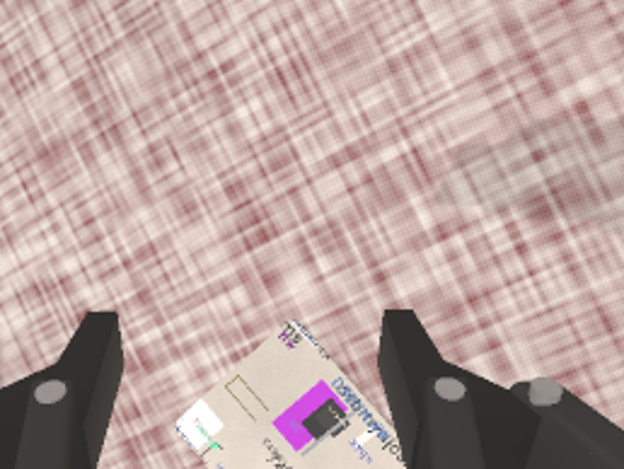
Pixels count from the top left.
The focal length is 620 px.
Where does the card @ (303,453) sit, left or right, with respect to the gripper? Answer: I'd say right.
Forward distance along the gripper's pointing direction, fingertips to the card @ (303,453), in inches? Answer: Approx. 1.3 inches.
